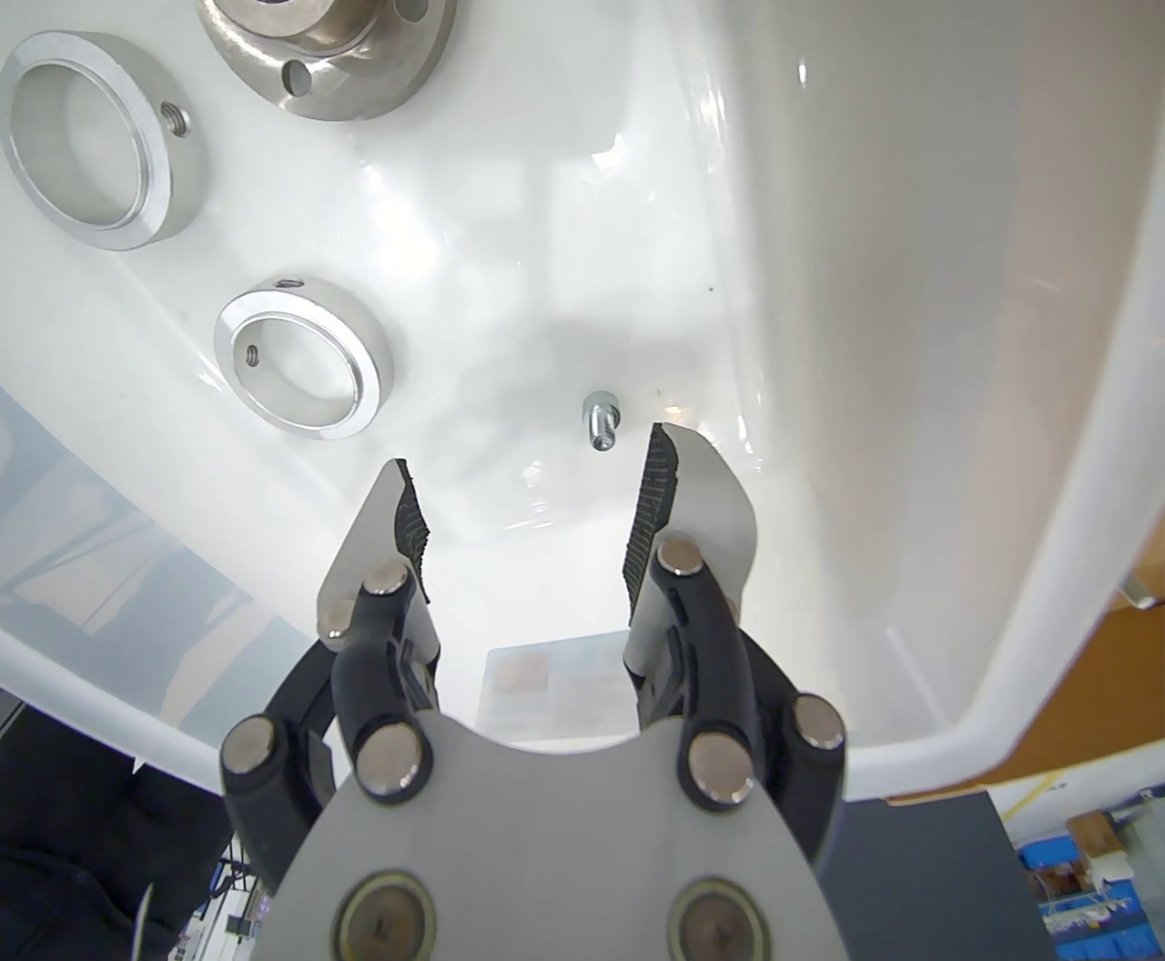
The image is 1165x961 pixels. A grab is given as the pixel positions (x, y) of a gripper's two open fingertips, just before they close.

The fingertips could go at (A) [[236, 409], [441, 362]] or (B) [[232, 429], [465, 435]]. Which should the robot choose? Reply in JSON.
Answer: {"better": "A", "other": "slips"}

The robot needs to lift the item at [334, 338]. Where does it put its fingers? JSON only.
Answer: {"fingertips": [[209, 263], [400, 437]]}

